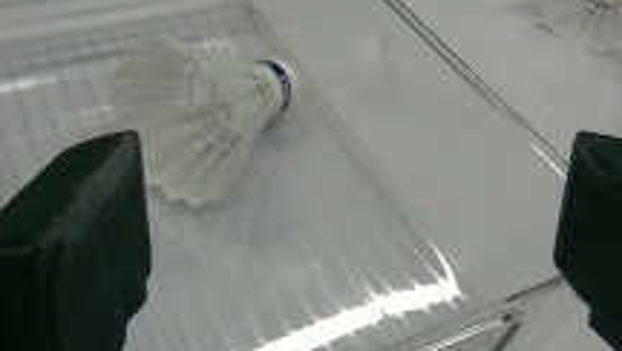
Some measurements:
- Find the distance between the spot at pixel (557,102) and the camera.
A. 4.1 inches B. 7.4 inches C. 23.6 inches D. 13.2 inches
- D
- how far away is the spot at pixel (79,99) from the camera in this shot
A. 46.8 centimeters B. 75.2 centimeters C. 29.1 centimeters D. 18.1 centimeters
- C
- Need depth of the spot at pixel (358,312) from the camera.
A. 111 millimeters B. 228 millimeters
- B
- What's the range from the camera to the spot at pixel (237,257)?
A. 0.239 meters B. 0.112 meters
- A
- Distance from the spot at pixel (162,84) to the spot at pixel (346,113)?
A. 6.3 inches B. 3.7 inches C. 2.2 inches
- B
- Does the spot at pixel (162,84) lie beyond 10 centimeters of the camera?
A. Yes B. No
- A
